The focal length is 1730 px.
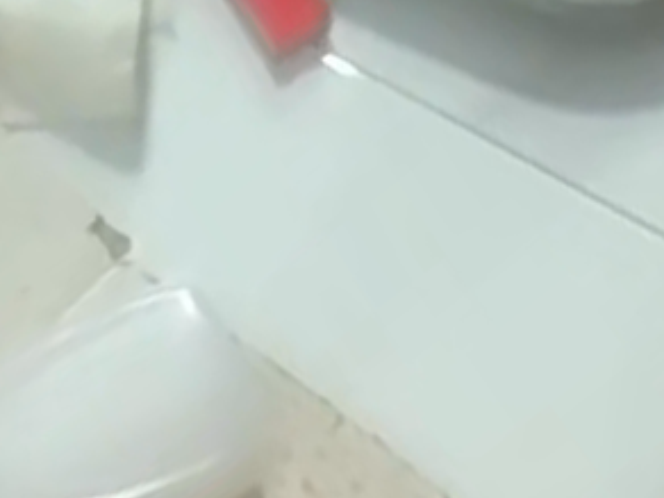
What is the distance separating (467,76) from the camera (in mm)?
377

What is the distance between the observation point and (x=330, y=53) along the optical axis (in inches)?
14.86

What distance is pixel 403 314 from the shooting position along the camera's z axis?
1.212 ft

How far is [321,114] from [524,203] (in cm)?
4.7

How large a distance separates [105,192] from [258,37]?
50 mm

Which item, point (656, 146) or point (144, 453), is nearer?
point (144, 453)

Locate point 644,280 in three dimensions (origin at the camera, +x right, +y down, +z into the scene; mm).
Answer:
(64, 7, 367)

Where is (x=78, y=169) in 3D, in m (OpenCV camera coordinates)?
(-0.053, -0.017, 0.358)

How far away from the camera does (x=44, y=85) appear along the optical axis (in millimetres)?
358

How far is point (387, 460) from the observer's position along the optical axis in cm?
34.1

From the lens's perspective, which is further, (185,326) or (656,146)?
(656,146)

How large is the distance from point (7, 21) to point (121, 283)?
2.38 inches

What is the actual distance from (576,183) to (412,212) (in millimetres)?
35

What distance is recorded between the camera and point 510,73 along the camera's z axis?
0.377 m

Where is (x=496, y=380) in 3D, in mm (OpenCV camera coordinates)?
(34, 27, 362)

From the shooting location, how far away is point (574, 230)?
1.216 feet

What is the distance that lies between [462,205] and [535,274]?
0.021 meters

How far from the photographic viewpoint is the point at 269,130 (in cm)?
37.5

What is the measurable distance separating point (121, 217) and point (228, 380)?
2.12 inches

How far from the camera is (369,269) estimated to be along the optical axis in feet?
1.219
